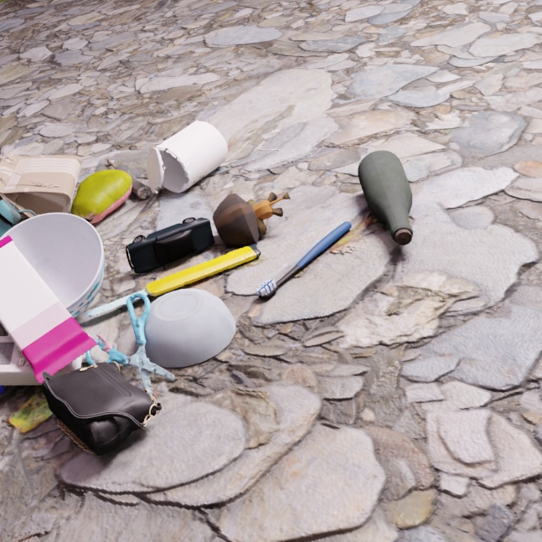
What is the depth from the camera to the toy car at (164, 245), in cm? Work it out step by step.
Edge pixels: (127, 259), (212, 229)
True size across the line of sight ≈ 11.1 cm
Size in pixels = √((212 - 127)² + (259 - 229)²) = 90 px
Focal length ≈ 770 px
Depth = focal length · true size / size in pixels = 770 · 11.1 / 90 = 95.0 cm
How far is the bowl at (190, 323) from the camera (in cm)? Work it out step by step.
Edge pixels: (144, 330), (236, 330)
True size across the line of sight ≈ 9.6 cm
Size in pixels = 236 - 144 = 92 px
Depth = focal length · true size / size in pixels = 770 · 9.6 / 92 = 80.3 cm
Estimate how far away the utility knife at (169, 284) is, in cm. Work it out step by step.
Edge pixels: (79, 318), (259, 249)
True size across the line of sight ≈ 22.5 cm
Size in pixels = √((259 - 79)² + (318 - 249)²) = 193 px
Depth = focal length · true size / size in pixels = 770 · 22.5 / 193 = 89.8 cm
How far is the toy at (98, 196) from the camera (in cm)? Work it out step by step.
Edge pixels: (74, 214), (126, 172)
True size across the line of sight ≈ 9.8 cm
Size in pixels = √((126 - 74)² + (214 - 172)²) = 67 px
Depth = focal length · true size / size in pixels = 770 · 9.8 / 67 = 112.6 cm
